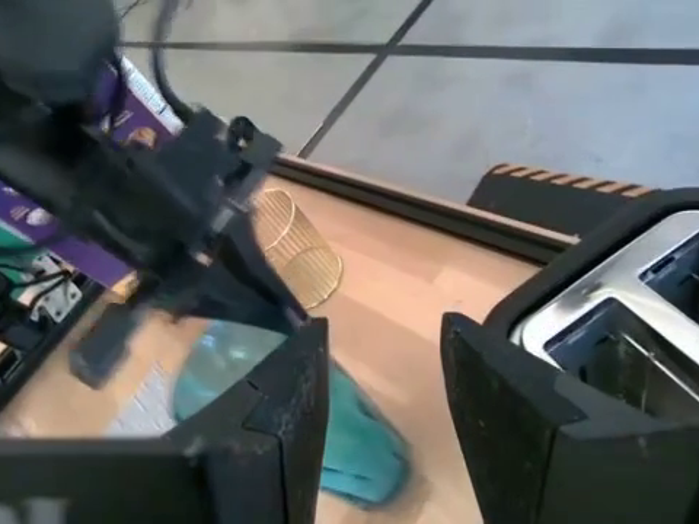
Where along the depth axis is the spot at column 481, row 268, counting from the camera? About 42.3 centimetres.
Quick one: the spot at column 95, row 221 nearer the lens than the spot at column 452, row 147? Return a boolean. True
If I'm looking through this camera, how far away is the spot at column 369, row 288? About 46.5 centimetres.
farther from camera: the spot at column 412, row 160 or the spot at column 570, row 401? The spot at column 412, row 160.
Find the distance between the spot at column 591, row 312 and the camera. About 18.3 centimetres.
